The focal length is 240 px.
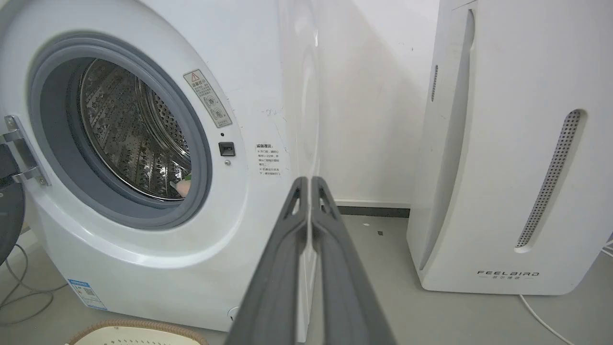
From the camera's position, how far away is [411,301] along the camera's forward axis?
62.4 cm

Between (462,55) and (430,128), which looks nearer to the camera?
(462,55)

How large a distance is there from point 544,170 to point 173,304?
82.1 centimetres

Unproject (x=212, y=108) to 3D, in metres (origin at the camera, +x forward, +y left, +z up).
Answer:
(0.327, 0.129, 0.087)

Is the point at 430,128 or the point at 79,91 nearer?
the point at 79,91

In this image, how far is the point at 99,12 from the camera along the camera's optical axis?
11.49 inches

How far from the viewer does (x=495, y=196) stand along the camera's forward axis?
46.7cm

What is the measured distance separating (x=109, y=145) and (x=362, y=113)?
29.40 inches

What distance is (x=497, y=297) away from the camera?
0.61 m

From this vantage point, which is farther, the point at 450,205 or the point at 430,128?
the point at 430,128

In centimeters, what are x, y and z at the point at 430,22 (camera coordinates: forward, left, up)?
(65.9, -35.5, 42.3)

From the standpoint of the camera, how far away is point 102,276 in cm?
52.2

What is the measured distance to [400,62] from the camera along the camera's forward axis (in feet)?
2.34

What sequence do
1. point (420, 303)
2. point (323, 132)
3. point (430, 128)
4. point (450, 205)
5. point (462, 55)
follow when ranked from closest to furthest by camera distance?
point (462, 55), point (450, 205), point (430, 128), point (420, 303), point (323, 132)

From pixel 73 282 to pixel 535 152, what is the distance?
106.2cm

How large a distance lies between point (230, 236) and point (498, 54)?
54.0 centimetres

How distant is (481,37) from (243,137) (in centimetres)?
40.9

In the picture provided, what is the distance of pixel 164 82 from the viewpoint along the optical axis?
1.044 feet

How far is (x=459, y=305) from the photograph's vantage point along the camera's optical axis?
60.2cm

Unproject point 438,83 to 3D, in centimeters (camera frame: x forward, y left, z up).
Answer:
(50.7, -28.9, 18.9)

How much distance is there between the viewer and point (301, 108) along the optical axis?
412 millimetres

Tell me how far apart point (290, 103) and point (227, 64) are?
0.288ft

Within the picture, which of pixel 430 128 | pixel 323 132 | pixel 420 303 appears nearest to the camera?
pixel 430 128
